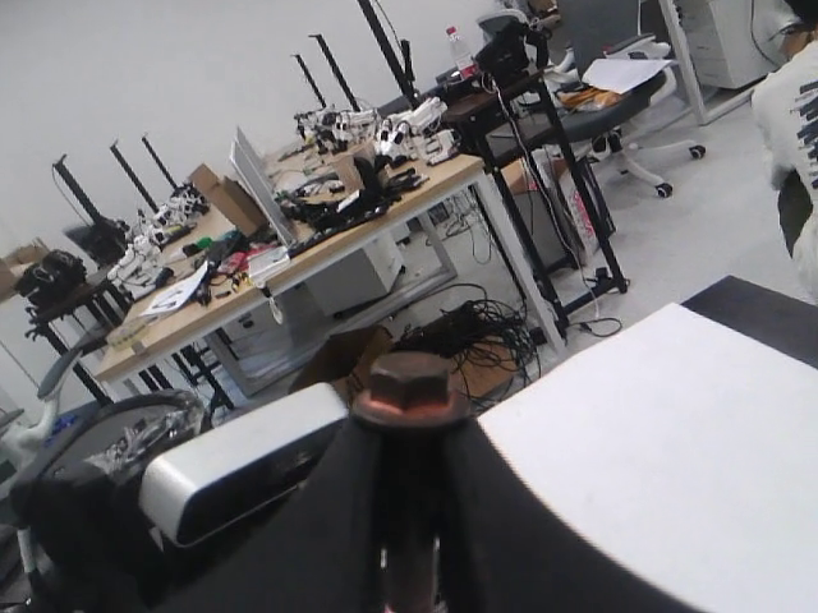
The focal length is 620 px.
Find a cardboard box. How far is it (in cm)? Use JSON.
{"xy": [225, 194], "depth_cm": 208.4}
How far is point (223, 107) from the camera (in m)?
4.155
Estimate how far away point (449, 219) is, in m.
3.576
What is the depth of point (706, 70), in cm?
340.4
